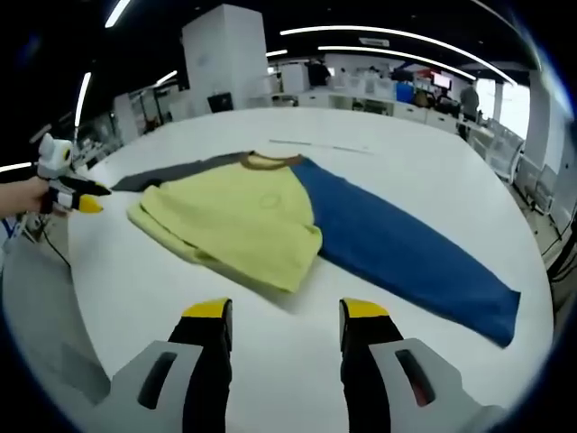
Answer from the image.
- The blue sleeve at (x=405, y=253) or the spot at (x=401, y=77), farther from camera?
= spot at (x=401, y=77)
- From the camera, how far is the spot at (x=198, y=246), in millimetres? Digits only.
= 199
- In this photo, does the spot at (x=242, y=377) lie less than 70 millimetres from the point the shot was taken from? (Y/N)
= N
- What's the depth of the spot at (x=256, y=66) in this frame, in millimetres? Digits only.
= 2453
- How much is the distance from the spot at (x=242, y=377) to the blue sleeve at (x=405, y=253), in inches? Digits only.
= 7.7
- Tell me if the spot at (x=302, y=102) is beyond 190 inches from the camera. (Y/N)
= N
